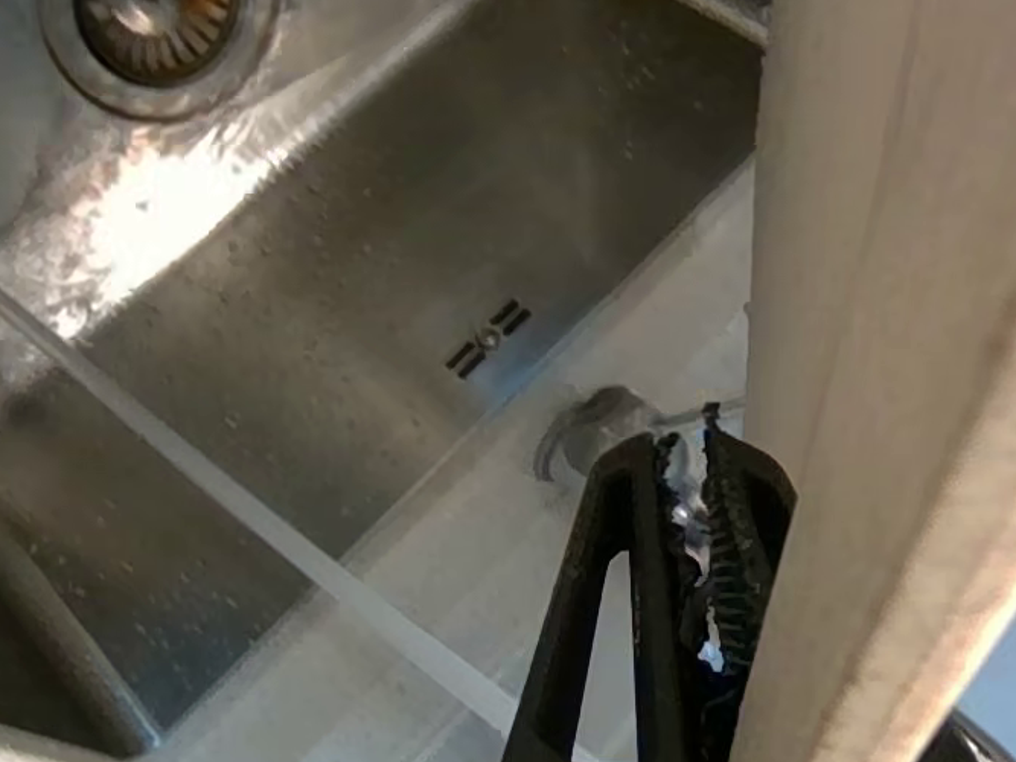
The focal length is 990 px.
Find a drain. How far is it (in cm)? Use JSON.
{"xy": [154, 12], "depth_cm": 44.0}
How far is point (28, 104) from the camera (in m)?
0.42
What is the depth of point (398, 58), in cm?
55.6
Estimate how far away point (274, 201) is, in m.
0.53
